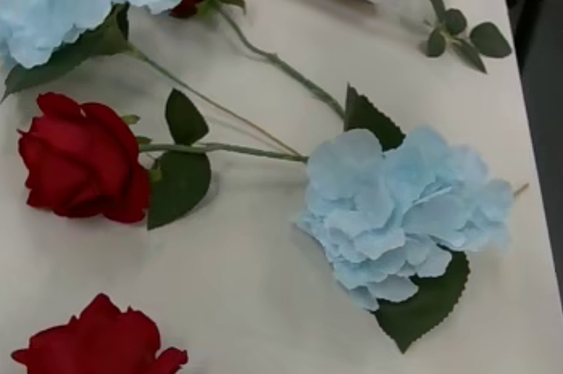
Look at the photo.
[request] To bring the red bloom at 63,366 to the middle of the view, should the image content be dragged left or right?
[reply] right
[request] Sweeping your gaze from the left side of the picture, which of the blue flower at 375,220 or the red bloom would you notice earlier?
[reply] the red bloom
